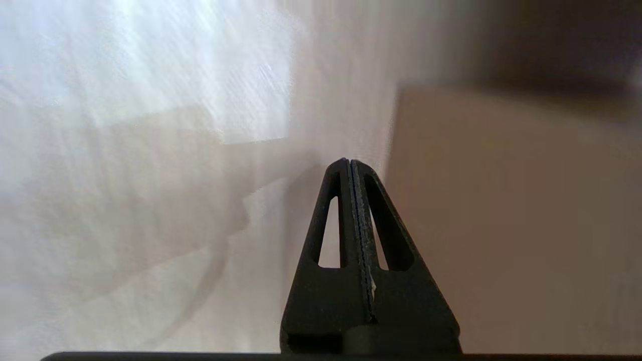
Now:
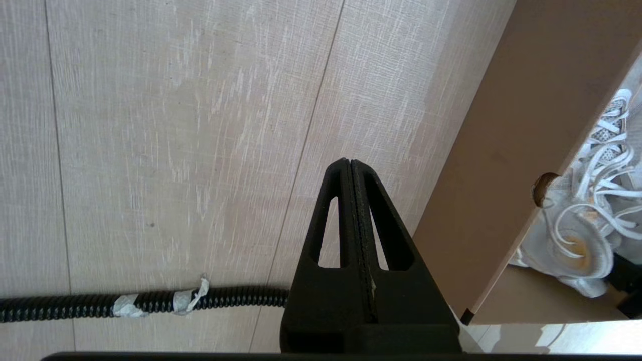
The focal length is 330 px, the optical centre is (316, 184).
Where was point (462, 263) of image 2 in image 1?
out of view
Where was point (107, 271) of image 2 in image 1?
out of view
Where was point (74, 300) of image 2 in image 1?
out of view
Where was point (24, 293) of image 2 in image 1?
out of view
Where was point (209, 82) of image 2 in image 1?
out of view
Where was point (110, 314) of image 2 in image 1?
out of view
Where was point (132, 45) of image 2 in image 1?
out of view
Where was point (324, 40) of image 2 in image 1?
out of view
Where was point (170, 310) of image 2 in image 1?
out of view
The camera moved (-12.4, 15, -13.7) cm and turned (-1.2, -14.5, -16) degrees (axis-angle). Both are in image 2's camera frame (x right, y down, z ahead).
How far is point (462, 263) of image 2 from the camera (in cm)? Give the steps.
In image 1: out of view, so can't triangulate
Depth ≈ 31.1 cm
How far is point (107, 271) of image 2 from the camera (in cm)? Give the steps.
In image 1: out of view, so can't triangulate
Depth ≈ 33.1 cm
